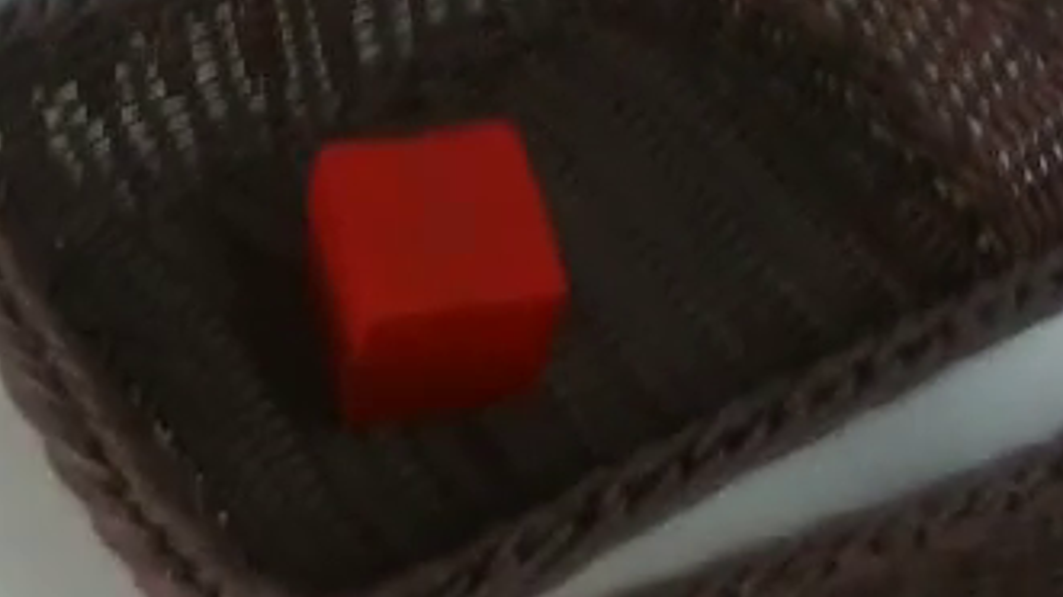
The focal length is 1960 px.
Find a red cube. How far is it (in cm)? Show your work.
Position in the image: (438, 264)
Edge pixels: (419, 136), (460, 412)
Size in the image = sqrt((460 - 419)**2 + (412 - 136)**2) = 279 px
True size ~ 6.7 cm
Depth = focal length * true size / size in the image = 1960 * 6.7 / 279 = 47.1 cm
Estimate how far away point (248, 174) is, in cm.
51.6
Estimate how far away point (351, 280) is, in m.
0.438
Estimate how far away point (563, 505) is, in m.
0.408
